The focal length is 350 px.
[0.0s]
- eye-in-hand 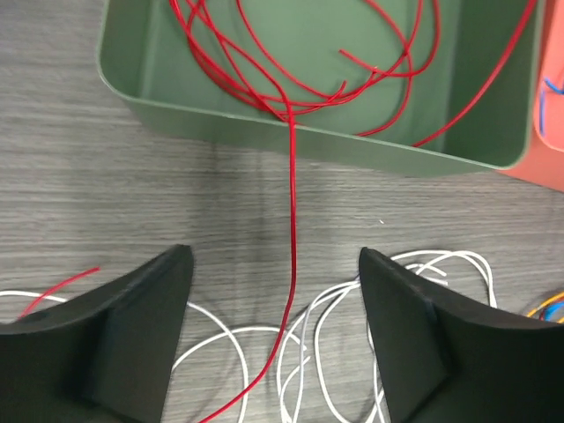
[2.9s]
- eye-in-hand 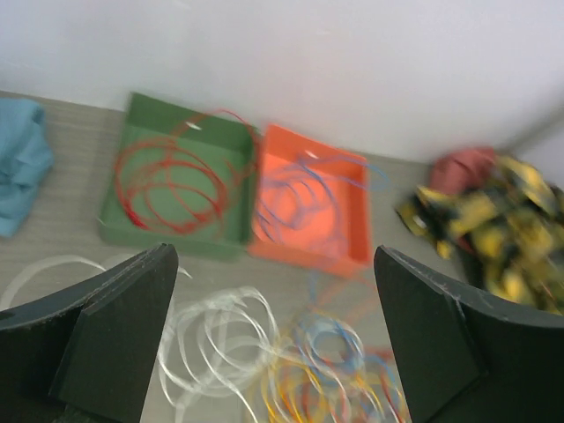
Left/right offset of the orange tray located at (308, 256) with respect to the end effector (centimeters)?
Estimate: 4.1 cm right.
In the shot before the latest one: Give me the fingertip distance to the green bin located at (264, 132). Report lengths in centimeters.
approx 5.3 cm
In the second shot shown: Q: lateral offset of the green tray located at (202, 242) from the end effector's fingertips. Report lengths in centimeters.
9.2 cm left.
